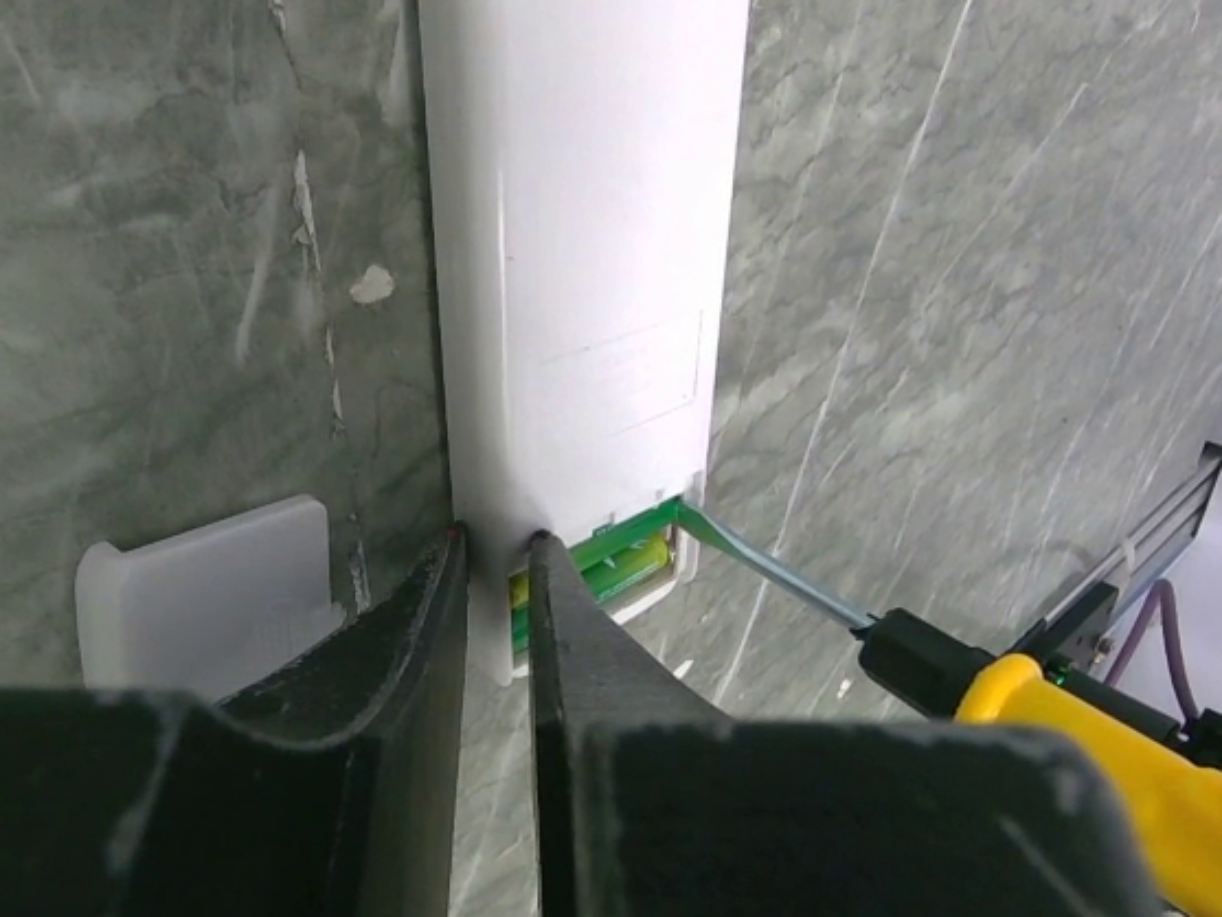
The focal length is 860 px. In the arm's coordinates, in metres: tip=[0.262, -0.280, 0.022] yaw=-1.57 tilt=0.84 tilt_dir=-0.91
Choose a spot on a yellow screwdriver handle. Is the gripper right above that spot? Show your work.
Yellow screwdriver handle: pixel (1185, 806)
Where the gripper would land: (502, 550)
Error right in the image: about 0.042 m
Error up in the image: about -0.013 m
Image right, in the arm's axes = (cos(yaw), sin(yaw)) = (cos(-1.57), sin(-1.57)) = (0.001, -1.000)
Image up, in the arm's axes = (-sin(yaw), cos(yaw)) = (1.000, 0.001)
Move = error right * image right + error up * image up = 0.042 * (0.001, -1.000) + (-0.013) * (1.000, 0.001) = (-0.013, -0.042) m
Goal = tip + move = (0.262, -0.280) + (-0.013, -0.042) = (0.249, -0.322) m
Distance to move = sqrt((-0.013)^2 + (-0.042)^2) = 0.044 m
Lined up (within 0.02 m)? 0.044 >= 0.02, so no
